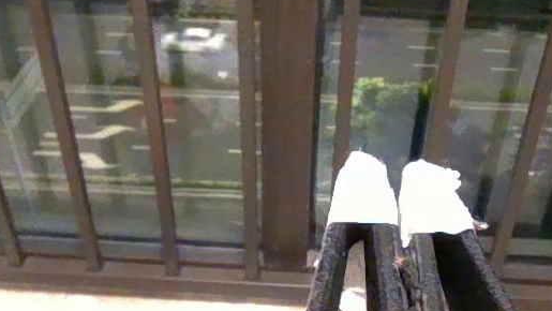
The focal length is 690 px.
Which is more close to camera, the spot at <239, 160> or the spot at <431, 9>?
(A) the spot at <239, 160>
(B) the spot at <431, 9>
B
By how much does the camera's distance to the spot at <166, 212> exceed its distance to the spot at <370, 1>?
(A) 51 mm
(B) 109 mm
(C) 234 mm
C
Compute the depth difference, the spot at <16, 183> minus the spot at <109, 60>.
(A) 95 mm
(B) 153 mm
B
